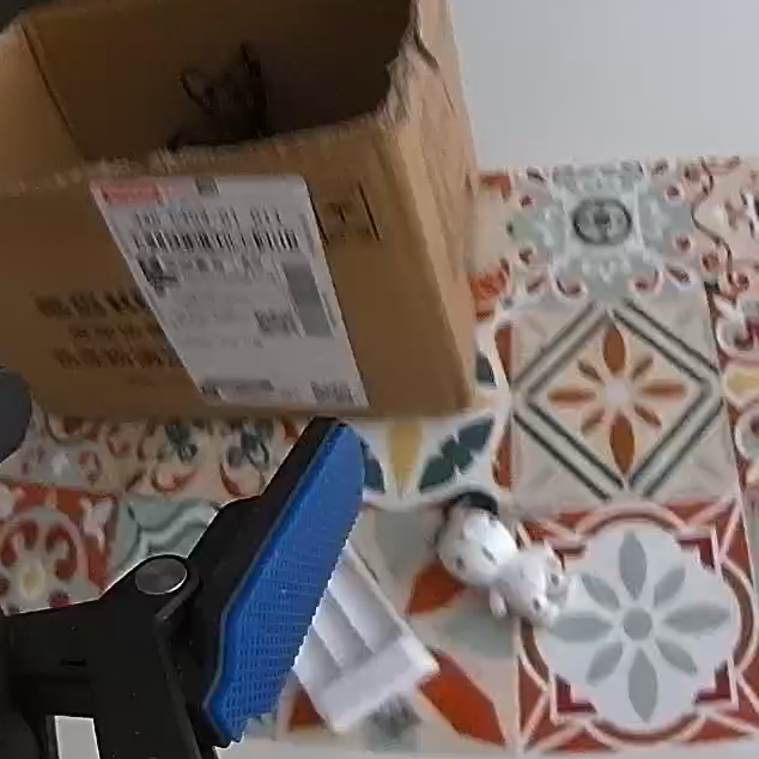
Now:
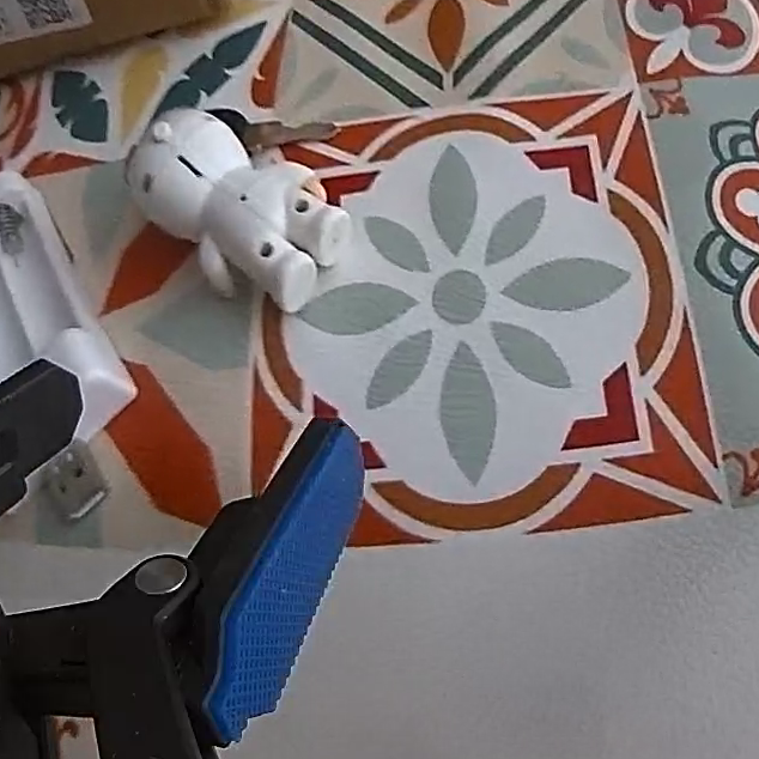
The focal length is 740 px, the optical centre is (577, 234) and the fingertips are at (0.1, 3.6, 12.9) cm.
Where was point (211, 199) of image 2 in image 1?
[500, 573]
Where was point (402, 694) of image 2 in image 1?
out of view
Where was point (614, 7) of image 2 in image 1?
[728, 433]
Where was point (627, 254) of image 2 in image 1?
[730, 601]
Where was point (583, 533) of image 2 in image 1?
[701, 747]
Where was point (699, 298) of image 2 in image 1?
out of view
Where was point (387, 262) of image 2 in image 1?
[595, 602]
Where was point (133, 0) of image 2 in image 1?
[399, 395]
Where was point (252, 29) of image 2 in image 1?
[485, 422]
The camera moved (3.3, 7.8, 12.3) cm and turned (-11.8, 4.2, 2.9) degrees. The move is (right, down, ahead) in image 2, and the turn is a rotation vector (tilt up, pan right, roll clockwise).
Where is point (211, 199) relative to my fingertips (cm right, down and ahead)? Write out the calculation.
Same point in image 1: (500, 573)
Lens distortion: too large to triangulate
Estimated depth: about 13.7 cm
Right of the camera: about -7.4 cm
Down from the camera: about -0.7 cm
Offset = (right, down, depth) - fingertips = (-7.4, -0.7, 13.7) - (0.1, 3.6, 12.9) = (-7.5, -4.3, 0.8) cm
Would closing now pinch that exact spot? no
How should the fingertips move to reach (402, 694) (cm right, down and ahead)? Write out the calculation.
Same point in image 1: out of view, so can't triangulate
Estimated depth: about 11.1 cm
Right of the camera: about -3.1 cm
Down from the camera: about 8.2 cm
Offset = (right, down, depth) - fingertips = (-3.1, 8.2, 11.1) - (0.1, 3.6, 12.9) = (-3.2, 4.6, -1.8) cm
Would closing now pinch that exact spot? no
